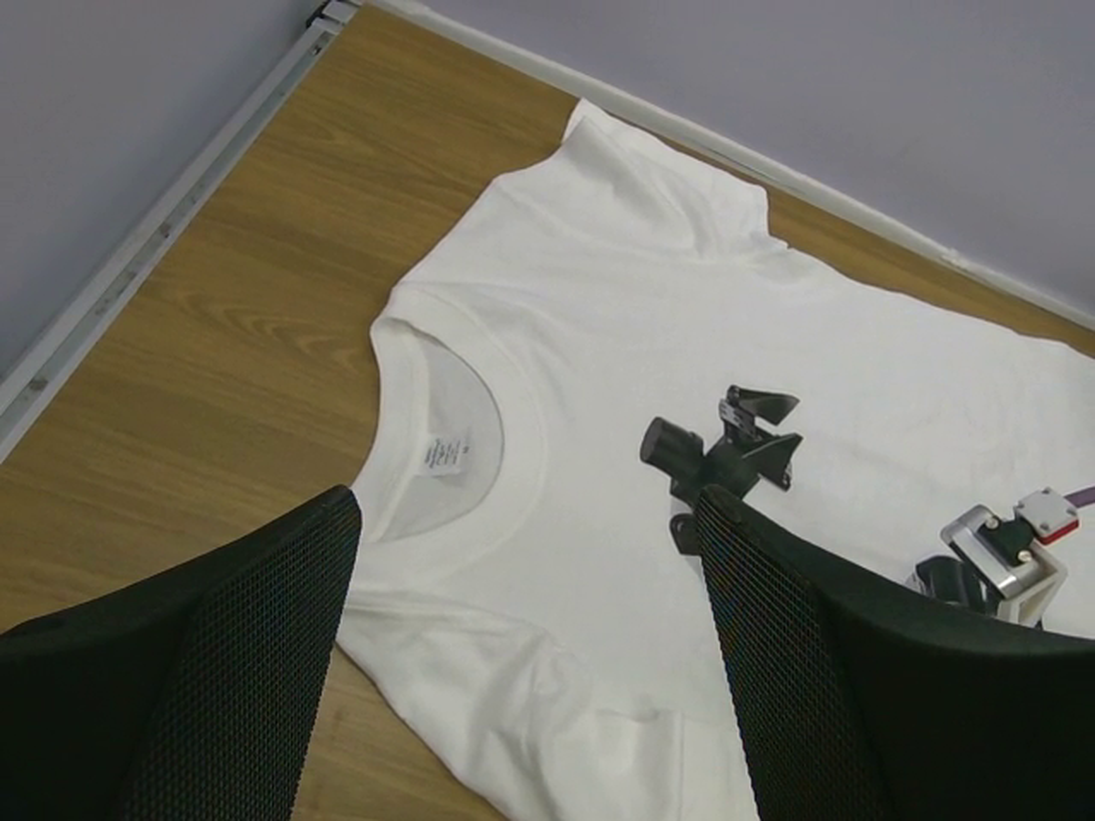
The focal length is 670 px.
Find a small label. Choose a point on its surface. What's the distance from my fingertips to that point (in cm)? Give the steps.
Where the fingertips would meet: pixel (523, 503), depth ≈ 14.9 cm
Small label: pixel (447, 452), depth ≈ 38.3 cm
Forward = object depth - fingertip depth = 38.3 - 14.9 = 23.4 cm
Right of the fingertips ≈ -5.3 cm
Down from the fingertips ≈ 0.0 cm
Distance = √(forward² + right² + down²) = √(23.4² + (-5.3)² + 0.0²) = 24.0 cm
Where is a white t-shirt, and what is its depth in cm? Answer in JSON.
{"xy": [613, 286], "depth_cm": 47.5}
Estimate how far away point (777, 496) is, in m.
0.43
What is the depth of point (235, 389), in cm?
36.3
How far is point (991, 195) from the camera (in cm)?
57.5
